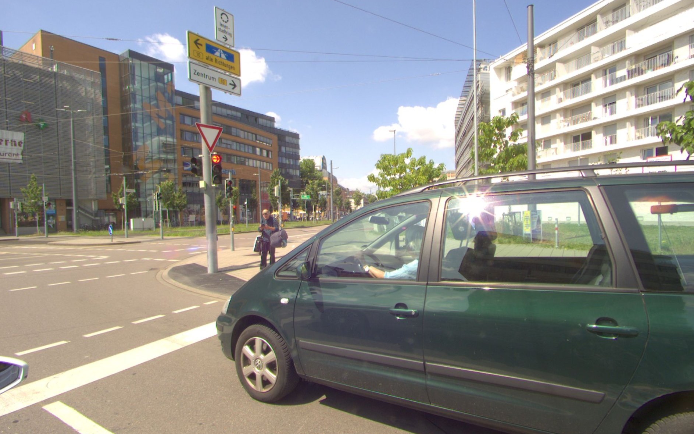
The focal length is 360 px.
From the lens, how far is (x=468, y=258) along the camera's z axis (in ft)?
7.94

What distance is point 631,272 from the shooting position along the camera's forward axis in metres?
1.73

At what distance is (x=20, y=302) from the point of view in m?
6.72

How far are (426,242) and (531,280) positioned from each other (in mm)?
1379

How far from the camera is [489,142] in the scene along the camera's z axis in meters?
17.5

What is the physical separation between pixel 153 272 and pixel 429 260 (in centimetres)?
1054

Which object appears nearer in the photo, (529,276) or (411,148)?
(529,276)

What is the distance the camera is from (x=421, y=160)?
25.8m

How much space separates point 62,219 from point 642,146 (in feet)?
234

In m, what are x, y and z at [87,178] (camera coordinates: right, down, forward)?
(-40.40, -5.78, 56.39)

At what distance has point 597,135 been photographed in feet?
122

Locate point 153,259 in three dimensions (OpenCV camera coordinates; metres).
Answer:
(-7.43, 1.57, 13.88)

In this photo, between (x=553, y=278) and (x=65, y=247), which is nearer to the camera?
(x=553, y=278)

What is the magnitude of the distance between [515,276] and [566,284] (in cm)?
42

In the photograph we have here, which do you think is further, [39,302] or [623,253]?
[39,302]

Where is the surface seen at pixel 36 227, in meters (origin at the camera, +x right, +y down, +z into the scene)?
(-42.93, 1.47, 50.11)

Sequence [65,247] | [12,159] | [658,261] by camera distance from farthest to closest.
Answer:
[12,159] > [65,247] > [658,261]

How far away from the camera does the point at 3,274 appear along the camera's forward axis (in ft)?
33.2

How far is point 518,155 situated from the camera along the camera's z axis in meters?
16.8

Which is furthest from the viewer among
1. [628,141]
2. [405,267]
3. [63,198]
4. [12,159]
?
[63,198]

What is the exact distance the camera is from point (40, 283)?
8.78m

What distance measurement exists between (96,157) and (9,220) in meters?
13.5

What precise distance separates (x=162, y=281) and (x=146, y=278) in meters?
0.81
